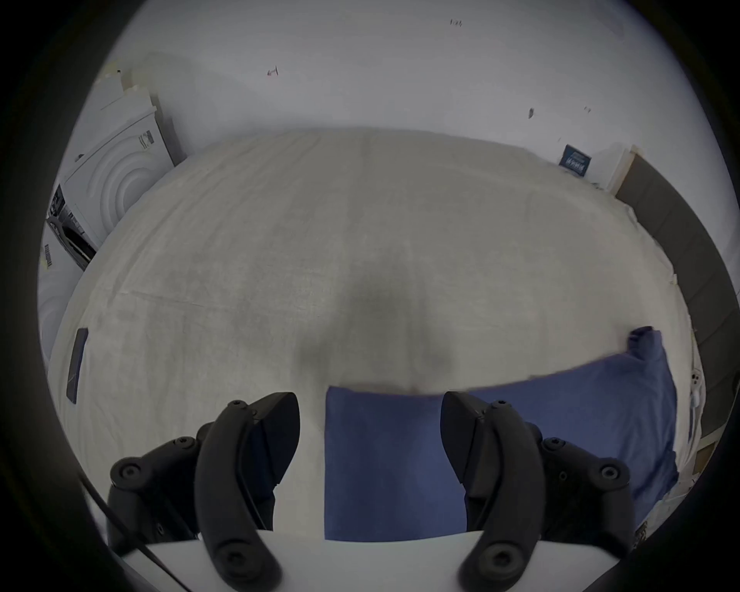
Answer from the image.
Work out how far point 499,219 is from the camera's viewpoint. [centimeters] 29.7 centimeters.
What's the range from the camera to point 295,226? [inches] 10.8 inches.
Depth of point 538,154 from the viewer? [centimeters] 60.5 centimeters.
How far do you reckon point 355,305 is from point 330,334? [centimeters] 3.7 centimeters.
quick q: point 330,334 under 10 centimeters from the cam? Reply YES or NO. NO.
